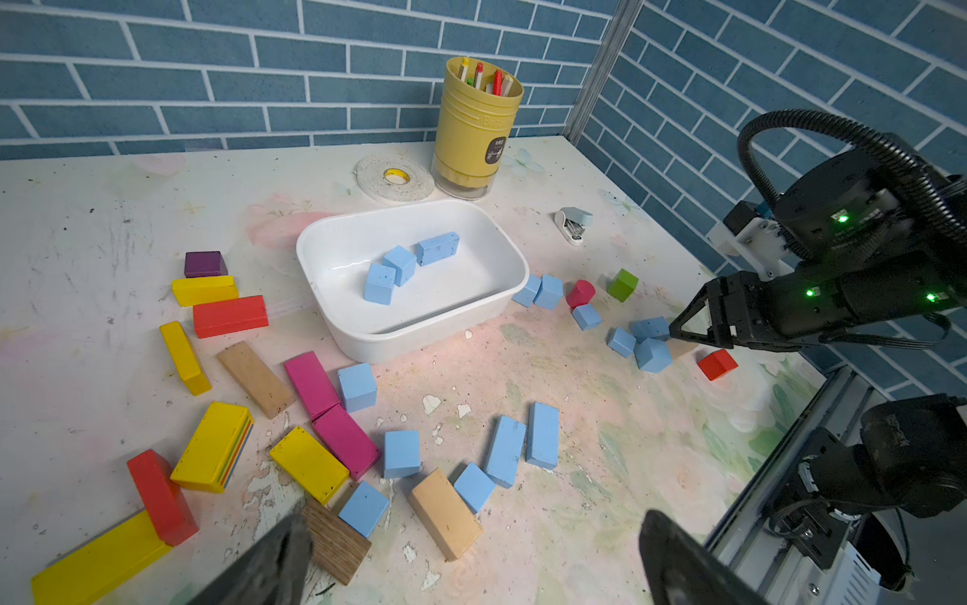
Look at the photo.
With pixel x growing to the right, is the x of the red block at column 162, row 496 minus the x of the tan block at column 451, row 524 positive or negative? negative
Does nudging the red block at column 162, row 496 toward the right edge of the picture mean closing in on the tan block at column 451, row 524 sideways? yes
